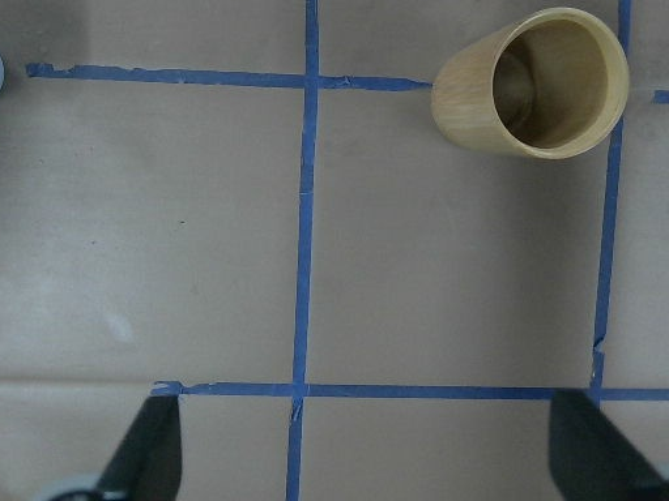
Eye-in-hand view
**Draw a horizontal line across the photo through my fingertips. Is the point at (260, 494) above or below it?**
Below.

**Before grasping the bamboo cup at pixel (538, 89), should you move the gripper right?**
Yes.

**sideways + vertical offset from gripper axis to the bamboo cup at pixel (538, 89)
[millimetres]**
151 right and 104 up

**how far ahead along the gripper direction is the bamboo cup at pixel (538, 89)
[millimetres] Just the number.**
294

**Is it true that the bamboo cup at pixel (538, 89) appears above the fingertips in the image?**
Yes.

